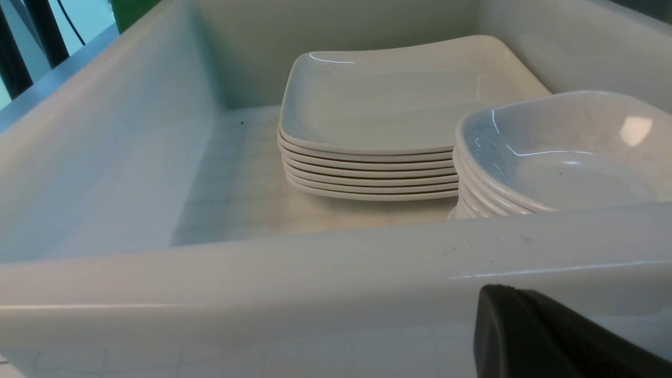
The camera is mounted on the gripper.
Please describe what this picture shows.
The picture shows a pale, open-topped bin or basin holding a stack of white rectangular plates and a stack of white bowl-like dishes, with part of a dark object visible at the lower right edge.
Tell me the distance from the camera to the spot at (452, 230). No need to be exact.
15 cm.
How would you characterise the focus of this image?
The image is slightly soft, though the main objects remain clearly discernible.
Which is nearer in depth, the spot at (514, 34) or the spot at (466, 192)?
The spot at (466, 192).
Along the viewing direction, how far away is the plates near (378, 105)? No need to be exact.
45 cm.
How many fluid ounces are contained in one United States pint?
16 fluid ounces
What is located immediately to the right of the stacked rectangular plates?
A stack of white, rounded, bowl-like dishes is to their right.
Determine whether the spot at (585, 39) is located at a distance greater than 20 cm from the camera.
Yes.
